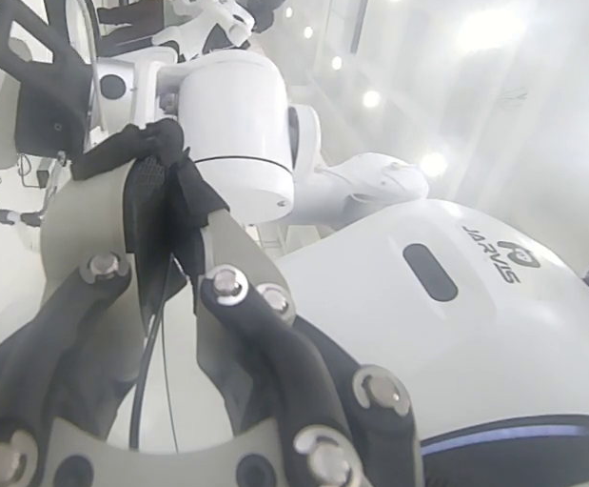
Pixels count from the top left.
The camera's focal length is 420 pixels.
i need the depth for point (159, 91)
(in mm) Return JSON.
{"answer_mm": 248}
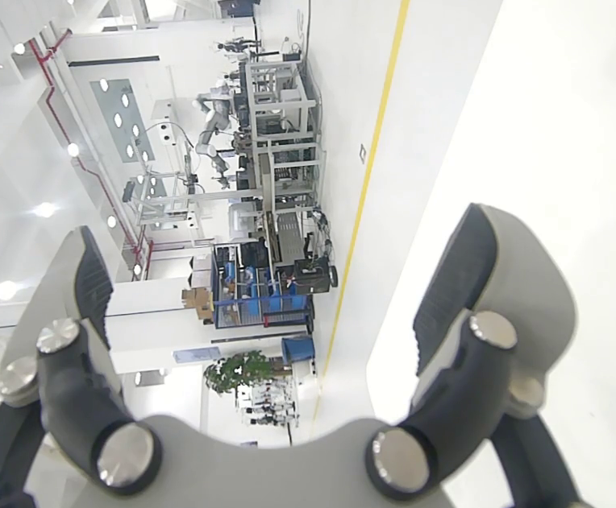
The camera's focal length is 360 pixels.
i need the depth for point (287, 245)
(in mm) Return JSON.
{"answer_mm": 4803}
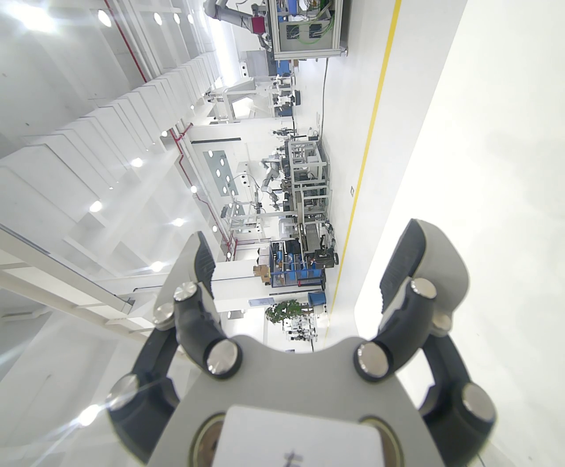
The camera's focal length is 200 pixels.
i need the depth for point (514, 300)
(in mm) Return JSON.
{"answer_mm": 204}
